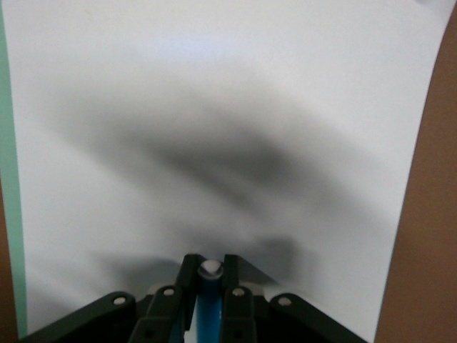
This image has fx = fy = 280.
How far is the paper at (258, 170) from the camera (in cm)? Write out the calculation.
Physical size: about 20.9 cm
Edges: (18, 170), (408, 170)
Apparent size = 408 - 18 = 390 px
Depth = focal length * physical size / apparent size = 280 * 20.9 / 390 = 15.0 cm
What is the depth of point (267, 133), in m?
0.14
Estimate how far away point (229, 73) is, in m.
0.14
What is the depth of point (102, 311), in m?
0.10
